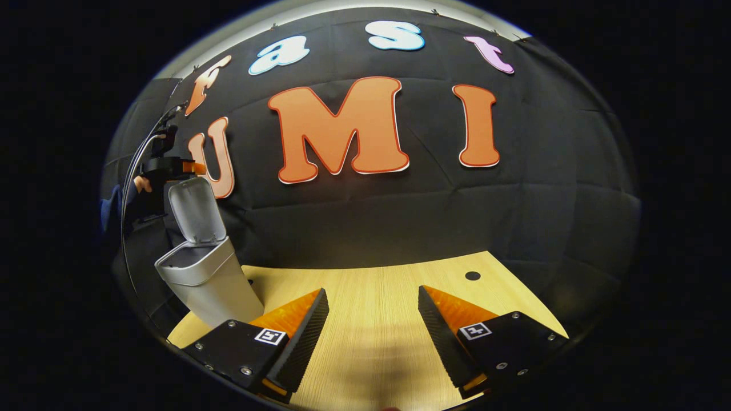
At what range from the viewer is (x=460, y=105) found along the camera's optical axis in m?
0.464

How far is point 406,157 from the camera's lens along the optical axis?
1.776 feet

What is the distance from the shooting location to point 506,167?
0.547 meters

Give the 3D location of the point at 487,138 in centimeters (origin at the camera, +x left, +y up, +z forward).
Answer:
(-43.3, 29.4, 50.4)

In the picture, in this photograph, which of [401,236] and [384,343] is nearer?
[384,343]

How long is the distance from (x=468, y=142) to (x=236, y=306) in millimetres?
945

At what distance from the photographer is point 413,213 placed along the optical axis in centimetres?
62.4

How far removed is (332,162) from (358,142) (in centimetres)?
10.8

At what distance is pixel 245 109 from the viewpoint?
439 mm

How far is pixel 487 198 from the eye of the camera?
600mm

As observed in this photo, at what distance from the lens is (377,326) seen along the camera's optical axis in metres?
0.455

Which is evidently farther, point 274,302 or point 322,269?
point 322,269

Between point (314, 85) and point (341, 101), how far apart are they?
12.0 centimetres

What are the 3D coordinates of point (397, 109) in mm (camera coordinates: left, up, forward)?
(-94, 351, 479)

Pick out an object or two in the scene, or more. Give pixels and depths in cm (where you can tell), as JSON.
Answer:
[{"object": "white bin", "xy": [207, 279]}, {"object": "wooden desk", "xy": [394, 290], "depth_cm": 60.3}, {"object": "cable", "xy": [134, 171]}]

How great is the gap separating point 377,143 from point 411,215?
29.8 centimetres

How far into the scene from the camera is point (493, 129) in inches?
19.35

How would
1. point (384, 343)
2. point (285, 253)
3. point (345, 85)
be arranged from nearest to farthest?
point (384, 343), point (345, 85), point (285, 253)
